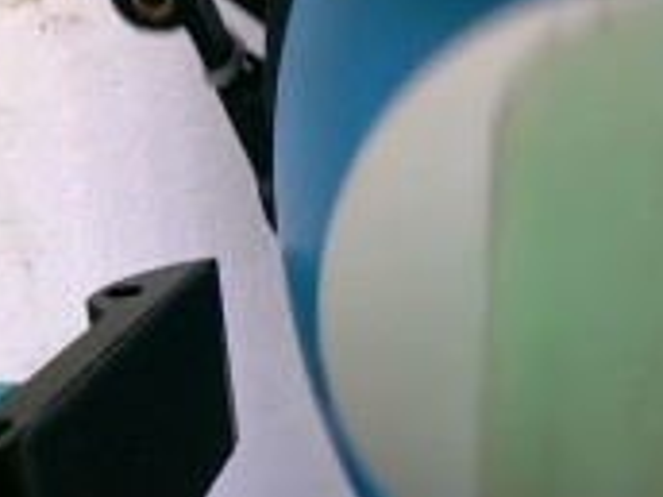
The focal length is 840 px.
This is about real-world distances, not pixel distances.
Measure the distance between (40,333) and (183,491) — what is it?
21.9 centimetres

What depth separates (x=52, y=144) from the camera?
28.9 cm

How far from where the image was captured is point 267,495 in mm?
296

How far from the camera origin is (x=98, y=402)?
82 mm

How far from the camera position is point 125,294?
0.330 feet

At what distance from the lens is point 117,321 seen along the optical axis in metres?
0.092

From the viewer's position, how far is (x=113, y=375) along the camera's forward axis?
85mm

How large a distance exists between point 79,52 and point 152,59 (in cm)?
2.3

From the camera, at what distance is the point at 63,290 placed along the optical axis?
298mm

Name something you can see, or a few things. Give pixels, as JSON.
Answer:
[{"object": "cap", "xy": [637, 290]}]

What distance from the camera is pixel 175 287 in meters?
0.098

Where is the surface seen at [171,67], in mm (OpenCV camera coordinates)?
(-47, -56, 277)

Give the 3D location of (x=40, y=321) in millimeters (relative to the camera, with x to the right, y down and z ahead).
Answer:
(-93, 25, 301)
